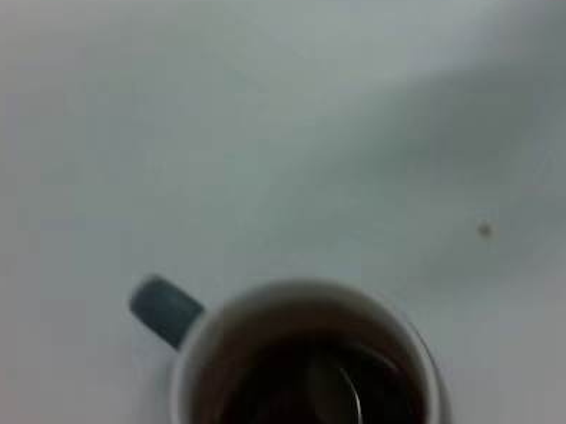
[INFO] estimated 3D distance, the spot at (318, 95) to the tabletop located at (197, 76): 6 cm.
[INFO] estimated 3D distance, the spot at (499, 300) to the spot at (33, 26): 26 cm.
[INFO] estimated 3D distance, the spot at (347, 321) to the spot at (340, 333): 1 cm.
[INFO] estimated 3D distance, the spot at (472, 108) to the spot at (318, 209): 8 cm.
